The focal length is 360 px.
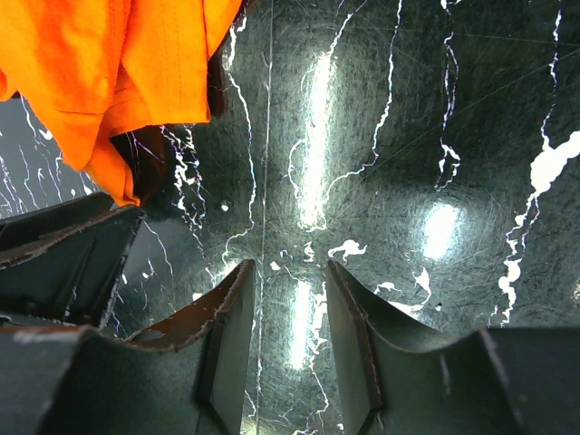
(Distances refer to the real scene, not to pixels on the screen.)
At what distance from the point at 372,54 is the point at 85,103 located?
14.0 cm

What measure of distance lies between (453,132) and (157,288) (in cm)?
25.8

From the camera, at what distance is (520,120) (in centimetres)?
13.4

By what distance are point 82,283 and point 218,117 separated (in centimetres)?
13.2

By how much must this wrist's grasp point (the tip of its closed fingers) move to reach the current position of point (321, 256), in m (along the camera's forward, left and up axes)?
(0.059, -0.018, -0.001)

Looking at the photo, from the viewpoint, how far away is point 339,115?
0.164m

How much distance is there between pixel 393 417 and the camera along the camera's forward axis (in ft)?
0.198

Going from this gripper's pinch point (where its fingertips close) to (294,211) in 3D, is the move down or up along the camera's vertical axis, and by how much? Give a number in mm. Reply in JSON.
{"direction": "up", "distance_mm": 25}

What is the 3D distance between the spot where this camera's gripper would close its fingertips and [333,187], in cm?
5.5

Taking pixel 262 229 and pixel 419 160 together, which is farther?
pixel 262 229

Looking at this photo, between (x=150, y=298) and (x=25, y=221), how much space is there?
122 mm

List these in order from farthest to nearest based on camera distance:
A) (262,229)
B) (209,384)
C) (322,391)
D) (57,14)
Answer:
1. (322,391)
2. (262,229)
3. (57,14)
4. (209,384)

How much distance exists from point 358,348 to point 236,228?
16.0 cm

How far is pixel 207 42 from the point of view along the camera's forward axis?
169 mm

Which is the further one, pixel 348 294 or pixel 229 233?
pixel 229 233

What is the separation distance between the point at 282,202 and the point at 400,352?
6.20 inches

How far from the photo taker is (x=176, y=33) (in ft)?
0.545

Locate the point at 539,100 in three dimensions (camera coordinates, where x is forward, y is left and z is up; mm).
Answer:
(129, -91, 45)

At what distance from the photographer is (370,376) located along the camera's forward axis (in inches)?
2.62

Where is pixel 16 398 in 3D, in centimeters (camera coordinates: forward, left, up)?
(3.0, 2.4, -1.5)

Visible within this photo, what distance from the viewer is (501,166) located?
0.145m

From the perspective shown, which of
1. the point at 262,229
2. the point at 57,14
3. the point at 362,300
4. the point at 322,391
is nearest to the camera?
the point at 362,300

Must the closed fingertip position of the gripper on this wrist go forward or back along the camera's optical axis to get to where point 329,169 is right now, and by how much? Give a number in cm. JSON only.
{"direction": "forward", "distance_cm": 3.1}

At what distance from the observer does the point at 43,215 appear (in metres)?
0.231

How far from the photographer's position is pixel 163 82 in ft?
0.585

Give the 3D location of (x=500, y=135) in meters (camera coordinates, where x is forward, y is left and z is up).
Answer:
(0.140, -0.082, 0.034)

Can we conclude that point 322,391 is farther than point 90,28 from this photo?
Yes
